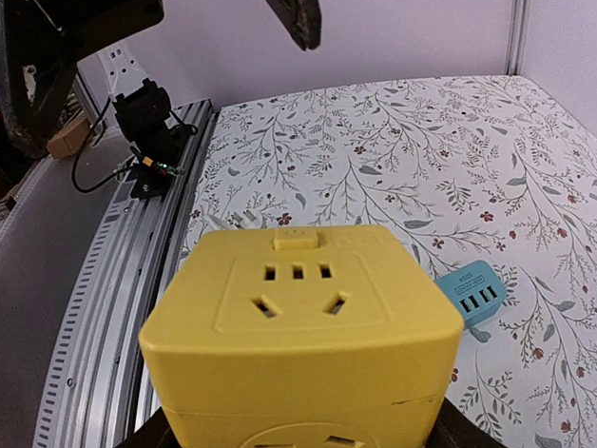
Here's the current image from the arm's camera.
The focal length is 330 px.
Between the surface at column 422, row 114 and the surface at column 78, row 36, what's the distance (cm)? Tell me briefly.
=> Around 51.8 centimetres.
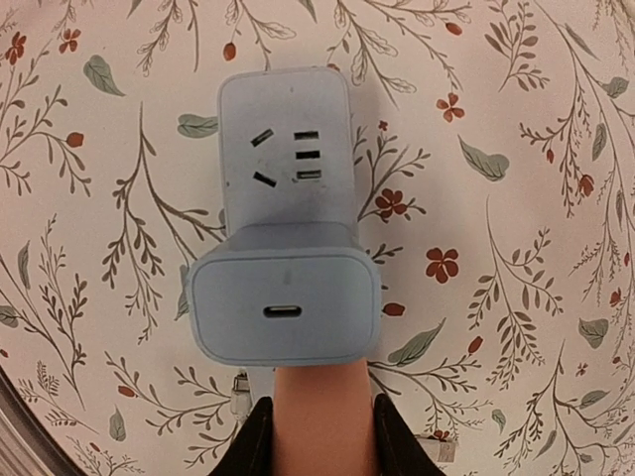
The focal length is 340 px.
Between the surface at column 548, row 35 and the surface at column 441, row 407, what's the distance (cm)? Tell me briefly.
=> Around 20.2 centimetres.
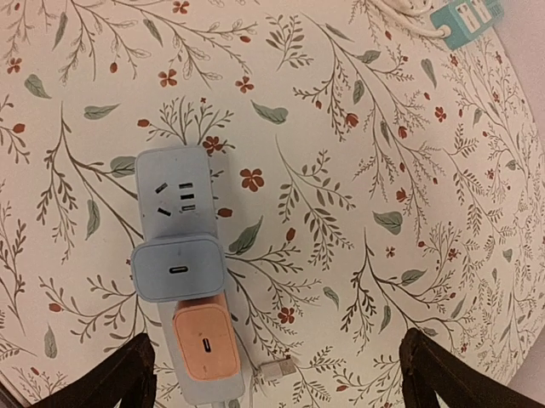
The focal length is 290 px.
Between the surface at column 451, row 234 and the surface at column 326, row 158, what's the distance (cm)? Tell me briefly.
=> Around 16.0 centimetres.
